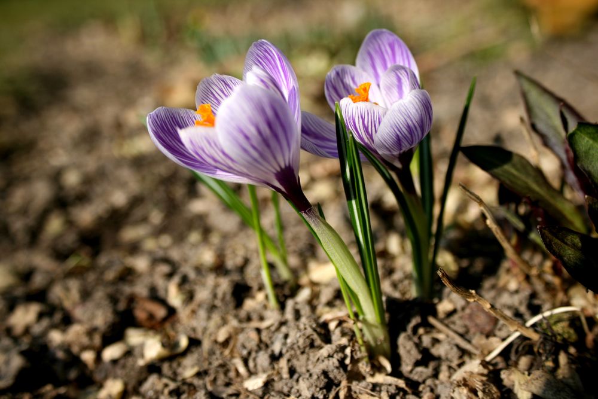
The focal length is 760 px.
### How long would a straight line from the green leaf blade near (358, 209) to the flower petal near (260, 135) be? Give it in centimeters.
5

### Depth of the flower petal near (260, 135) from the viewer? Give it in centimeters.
21

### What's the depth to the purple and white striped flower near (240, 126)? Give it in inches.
8

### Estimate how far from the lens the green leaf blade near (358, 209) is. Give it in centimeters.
24

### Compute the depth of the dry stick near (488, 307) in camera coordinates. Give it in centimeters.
25

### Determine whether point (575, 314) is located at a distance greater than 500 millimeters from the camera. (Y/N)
N

